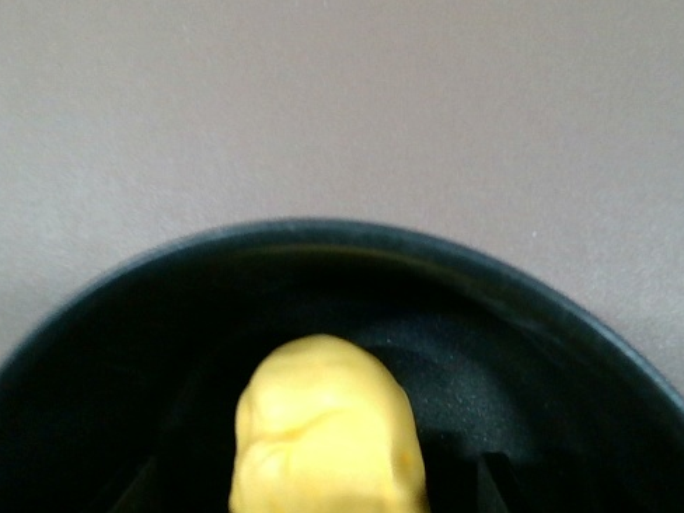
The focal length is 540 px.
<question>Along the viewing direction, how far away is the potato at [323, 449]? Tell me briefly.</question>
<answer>13.2cm from the camera.</answer>
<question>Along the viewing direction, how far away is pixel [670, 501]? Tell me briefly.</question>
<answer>10.5cm from the camera.</answer>
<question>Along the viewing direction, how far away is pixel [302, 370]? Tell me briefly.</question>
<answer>14.2cm from the camera.</answer>
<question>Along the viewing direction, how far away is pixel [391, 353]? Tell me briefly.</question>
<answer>17.4cm from the camera.</answer>
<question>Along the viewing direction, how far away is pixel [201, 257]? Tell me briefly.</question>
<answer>10.9cm from the camera.</answer>
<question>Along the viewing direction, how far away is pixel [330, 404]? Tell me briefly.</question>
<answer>13.6cm from the camera.</answer>
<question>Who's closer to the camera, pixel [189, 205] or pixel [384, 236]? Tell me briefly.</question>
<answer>It looks like pixel [384, 236] is nearer.</answer>
